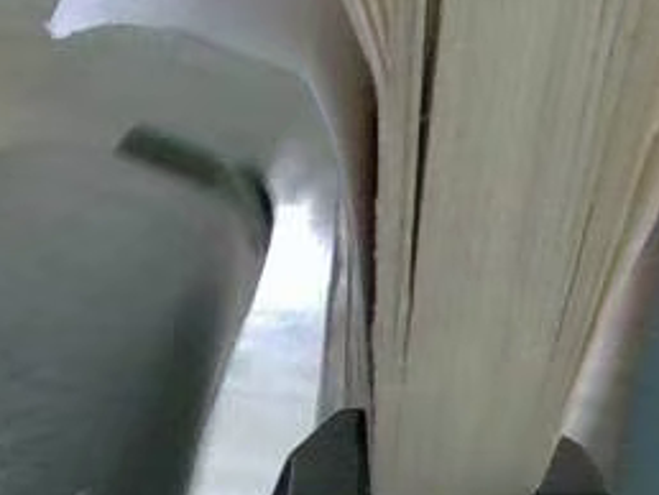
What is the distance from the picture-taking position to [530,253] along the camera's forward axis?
8.3cm

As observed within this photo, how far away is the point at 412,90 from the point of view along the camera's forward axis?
81 millimetres

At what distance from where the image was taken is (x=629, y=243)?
8.3 centimetres

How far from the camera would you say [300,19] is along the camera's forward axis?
0.096 meters

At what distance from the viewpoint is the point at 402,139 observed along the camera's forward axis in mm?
82

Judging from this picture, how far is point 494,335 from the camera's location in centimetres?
8.3

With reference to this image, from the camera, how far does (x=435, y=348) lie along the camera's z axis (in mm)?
84

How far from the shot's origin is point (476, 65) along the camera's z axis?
81 millimetres

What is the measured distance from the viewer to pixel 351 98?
9.0 cm

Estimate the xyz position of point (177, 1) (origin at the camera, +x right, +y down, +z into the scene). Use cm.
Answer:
(-1.6, -2.6, 11.1)
